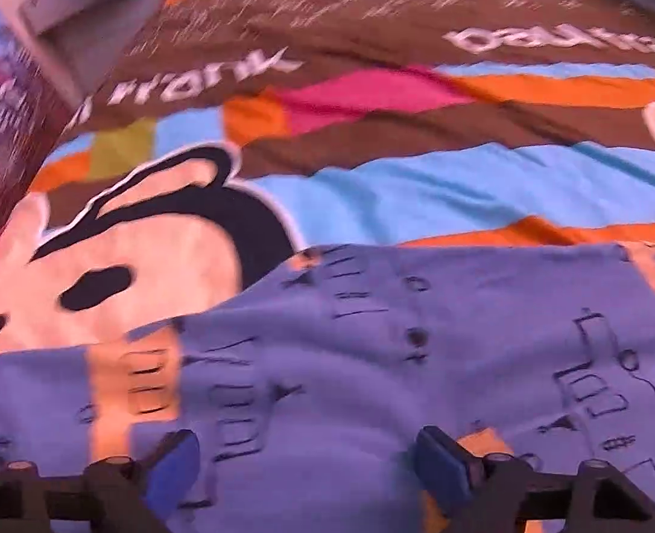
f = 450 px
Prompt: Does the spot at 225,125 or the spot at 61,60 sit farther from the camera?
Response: Of the spot at 225,125 and the spot at 61,60, the more distant from the viewpoint is the spot at 61,60.

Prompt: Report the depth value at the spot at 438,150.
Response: The z-distance from the camera to the spot at 438,150 is 28.4 centimetres.

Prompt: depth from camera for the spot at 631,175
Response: The estimated depth of the spot at 631,175 from the camera is 24.7 centimetres.

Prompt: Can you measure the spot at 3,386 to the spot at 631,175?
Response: A string stretched from the spot at 3,386 to the spot at 631,175 would measure 37.5 centimetres.

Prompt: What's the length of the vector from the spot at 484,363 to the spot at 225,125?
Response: From the spot at 484,363 to the spot at 225,125 it is 29.8 centimetres.

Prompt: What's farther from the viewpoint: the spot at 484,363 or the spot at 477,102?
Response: When the spot at 484,363 and the spot at 477,102 are compared by camera distance, the farther is the spot at 477,102.

